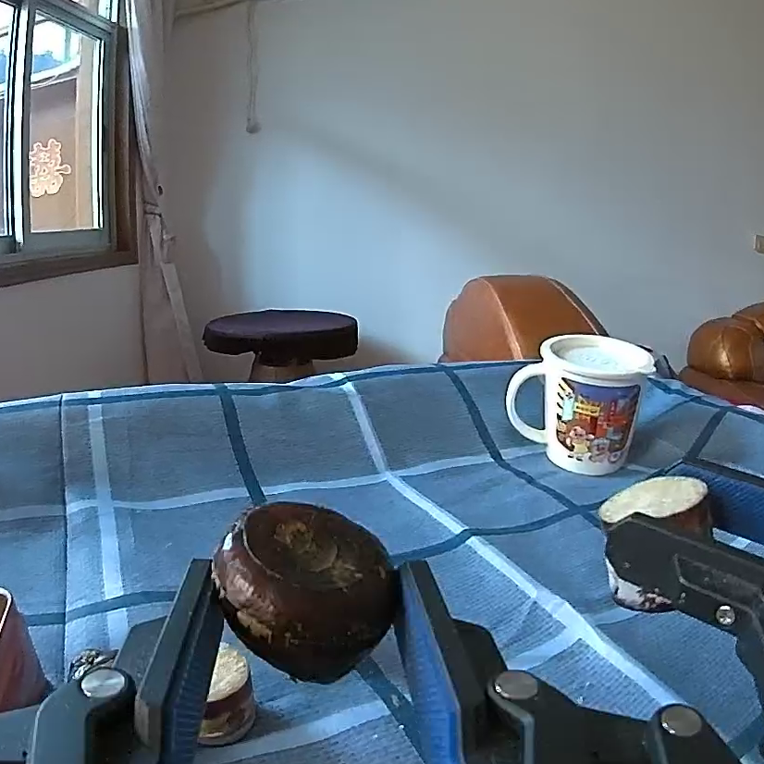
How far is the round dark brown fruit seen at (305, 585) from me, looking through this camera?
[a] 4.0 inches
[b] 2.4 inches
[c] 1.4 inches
[a] 4.0 inches
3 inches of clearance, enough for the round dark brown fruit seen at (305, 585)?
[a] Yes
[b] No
[a] Yes
